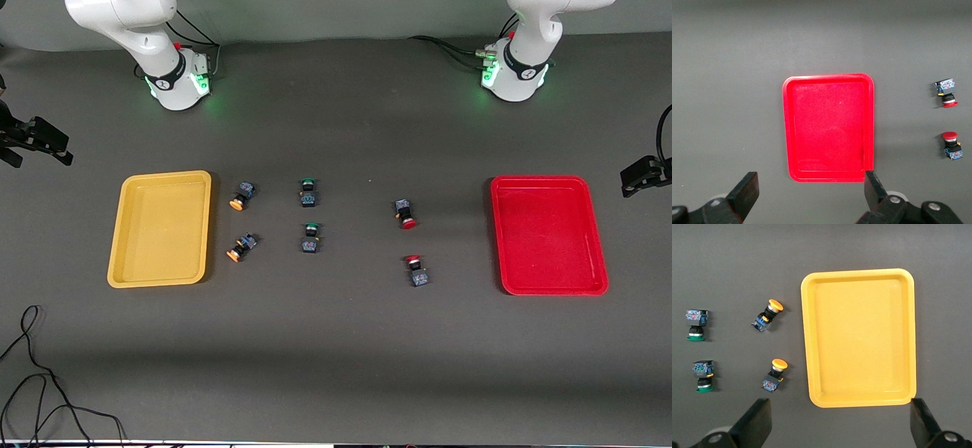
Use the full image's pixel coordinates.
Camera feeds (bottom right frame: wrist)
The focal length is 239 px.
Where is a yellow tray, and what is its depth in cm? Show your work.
Position in the image: (860, 337)
Edges: (857, 271), (862, 406)
Apparent span = √((862 − 857)² + (406 − 271)²) = 135 px
Real span ≈ 33.4 cm
Distance = focal length × real span ÷ apparent span = 239 × 33.4 ÷ 135 = 59.1 cm
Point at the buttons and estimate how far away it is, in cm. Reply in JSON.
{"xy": [768, 315], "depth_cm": 57.2}
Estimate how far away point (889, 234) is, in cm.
56.8
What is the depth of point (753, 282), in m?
0.592
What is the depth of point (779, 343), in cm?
61.0
